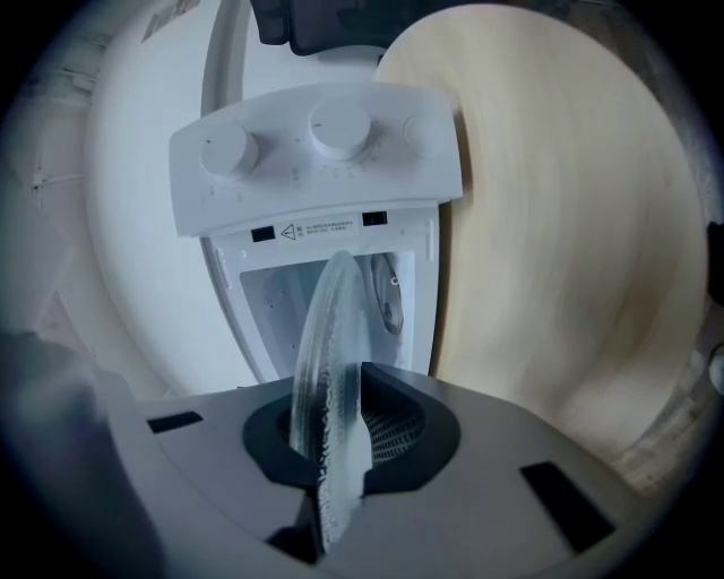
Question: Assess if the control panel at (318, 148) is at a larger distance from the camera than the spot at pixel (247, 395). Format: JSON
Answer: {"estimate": true}

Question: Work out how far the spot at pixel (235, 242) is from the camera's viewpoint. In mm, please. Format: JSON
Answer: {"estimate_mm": 140}

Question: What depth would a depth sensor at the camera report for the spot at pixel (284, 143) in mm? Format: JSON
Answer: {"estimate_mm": 93}

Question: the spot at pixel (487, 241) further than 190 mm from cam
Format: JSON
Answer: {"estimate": false}

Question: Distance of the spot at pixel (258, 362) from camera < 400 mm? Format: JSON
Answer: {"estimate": true}

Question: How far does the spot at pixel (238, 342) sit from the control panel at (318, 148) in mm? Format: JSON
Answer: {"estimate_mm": 213}

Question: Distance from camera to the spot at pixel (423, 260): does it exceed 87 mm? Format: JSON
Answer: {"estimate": true}

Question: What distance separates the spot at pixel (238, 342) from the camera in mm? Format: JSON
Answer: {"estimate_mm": 173}

